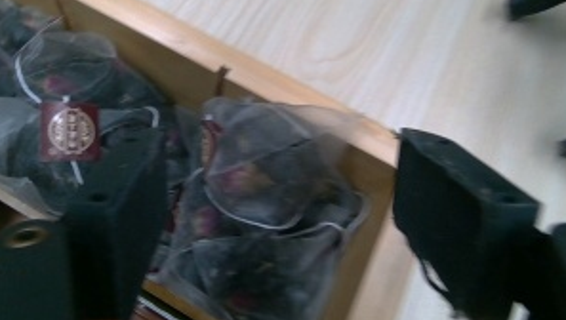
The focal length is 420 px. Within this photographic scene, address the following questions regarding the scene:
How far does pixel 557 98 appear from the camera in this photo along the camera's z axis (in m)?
0.264

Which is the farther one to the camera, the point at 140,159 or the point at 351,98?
the point at 351,98

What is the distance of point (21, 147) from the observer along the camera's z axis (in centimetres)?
13.0

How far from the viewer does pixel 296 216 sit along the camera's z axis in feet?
0.476

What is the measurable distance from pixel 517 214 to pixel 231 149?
0.087 meters

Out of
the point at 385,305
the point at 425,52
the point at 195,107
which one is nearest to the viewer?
the point at 385,305

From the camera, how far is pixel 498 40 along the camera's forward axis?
10.74 inches

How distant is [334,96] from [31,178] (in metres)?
0.158

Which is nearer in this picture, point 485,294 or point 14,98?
point 485,294

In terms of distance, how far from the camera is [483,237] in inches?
2.80

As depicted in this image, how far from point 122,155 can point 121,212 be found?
19mm

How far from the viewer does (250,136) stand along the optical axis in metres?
0.137

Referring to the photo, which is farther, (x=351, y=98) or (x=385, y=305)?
(x=351, y=98)

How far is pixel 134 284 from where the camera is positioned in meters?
0.075

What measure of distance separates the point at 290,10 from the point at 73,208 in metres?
0.215

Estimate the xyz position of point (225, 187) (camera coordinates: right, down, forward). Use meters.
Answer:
(-0.019, 0.009, 0.138)

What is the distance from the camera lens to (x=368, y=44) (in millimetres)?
253

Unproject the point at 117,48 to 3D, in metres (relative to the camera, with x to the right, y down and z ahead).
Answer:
(-0.065, -0.043, 0.154)

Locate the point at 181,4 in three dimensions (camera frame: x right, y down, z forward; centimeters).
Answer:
(-6.1, -9.3, 23.8)

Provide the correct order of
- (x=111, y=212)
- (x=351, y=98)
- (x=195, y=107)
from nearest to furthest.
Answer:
(x=111, y=212) → (x=195, y=107) → (x=351, y=98)

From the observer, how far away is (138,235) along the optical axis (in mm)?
77
